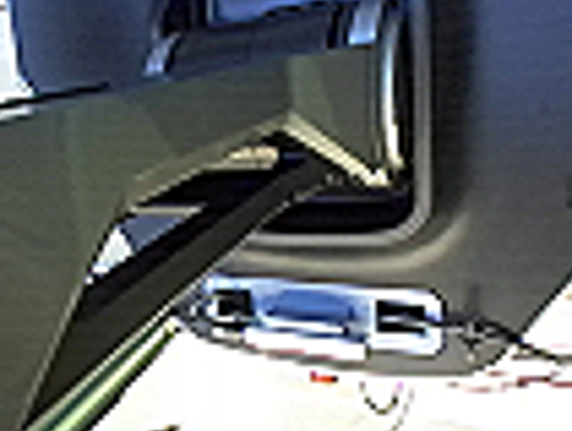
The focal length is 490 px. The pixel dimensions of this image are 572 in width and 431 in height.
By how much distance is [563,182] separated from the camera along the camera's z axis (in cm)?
34.3

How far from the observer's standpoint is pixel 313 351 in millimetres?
444

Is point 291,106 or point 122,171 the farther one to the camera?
point 291,106

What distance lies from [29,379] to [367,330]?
1.138ft

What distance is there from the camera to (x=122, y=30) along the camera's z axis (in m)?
0.48

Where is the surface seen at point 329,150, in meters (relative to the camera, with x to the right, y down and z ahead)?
(0.024, -0.036, 0.274)

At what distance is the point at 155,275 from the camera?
0.18 meters

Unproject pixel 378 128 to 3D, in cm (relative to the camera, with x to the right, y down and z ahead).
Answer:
(5.6, -5.3, 30.2)

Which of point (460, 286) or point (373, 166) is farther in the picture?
point (460, 286)

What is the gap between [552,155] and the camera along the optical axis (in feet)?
1.12

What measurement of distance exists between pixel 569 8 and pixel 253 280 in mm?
324

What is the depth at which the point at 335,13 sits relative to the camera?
1.039 ft

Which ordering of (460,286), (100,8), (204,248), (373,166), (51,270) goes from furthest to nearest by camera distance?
(100,8) > (460,286) > (373,166) > (204,248) > (51,270)

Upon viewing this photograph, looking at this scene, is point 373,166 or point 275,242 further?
point 275,242

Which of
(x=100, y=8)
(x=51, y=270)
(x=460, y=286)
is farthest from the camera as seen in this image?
(x=100, y=8)

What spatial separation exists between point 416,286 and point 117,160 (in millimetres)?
316

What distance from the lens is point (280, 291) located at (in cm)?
46.1

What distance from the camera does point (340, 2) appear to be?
326 millimetres

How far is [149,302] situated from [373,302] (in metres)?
0.28

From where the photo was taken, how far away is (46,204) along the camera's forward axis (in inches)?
4.39

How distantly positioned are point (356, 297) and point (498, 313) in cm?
11.1

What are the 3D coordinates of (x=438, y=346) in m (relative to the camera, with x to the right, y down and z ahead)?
(0.123, 0.106, 0.402)

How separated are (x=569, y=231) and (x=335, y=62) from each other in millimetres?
212
